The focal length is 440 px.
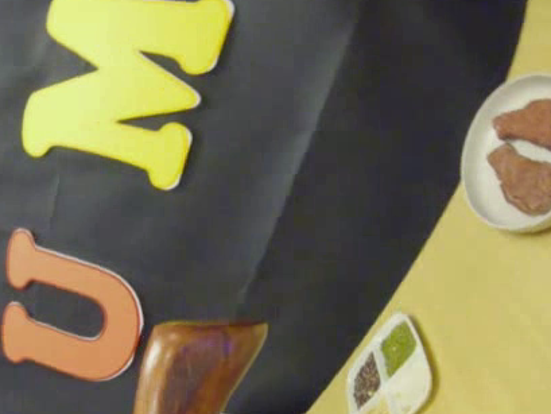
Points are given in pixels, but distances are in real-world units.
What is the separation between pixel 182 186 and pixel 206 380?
586mm

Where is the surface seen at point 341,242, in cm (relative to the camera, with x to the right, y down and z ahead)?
(10.2, 5.7, 66.1)

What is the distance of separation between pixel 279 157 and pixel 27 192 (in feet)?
1.36

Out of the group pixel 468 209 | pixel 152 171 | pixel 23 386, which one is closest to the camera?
pixel 468 209

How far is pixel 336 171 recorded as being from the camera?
63.3 centimetres

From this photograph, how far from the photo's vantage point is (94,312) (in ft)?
2.29

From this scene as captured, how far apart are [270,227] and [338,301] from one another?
178 mm

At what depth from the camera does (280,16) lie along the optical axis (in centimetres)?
56.9

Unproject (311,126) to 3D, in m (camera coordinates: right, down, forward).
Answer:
(0.056, -0.134, 0.619)

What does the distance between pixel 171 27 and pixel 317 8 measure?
20.8 centimetres

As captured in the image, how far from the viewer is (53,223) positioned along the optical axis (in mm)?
657

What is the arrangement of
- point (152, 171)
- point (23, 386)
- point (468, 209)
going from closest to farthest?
point (468, 209) < point (152, 171) < point (23, 386)

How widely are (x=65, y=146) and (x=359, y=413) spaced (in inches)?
25.69

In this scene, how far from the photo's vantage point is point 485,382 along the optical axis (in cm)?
38.8

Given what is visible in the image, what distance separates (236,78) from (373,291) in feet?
1.39

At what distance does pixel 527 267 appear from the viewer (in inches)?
16.22

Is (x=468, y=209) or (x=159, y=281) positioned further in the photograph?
(x=159, y=281)

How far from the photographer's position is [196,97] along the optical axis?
2.012 ft

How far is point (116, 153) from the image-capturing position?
635 millimetres

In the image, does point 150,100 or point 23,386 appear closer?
point 150,100

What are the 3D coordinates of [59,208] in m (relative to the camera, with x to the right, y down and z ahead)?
(-0.349, -0.011, 0.653)

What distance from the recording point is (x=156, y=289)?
0.69 m
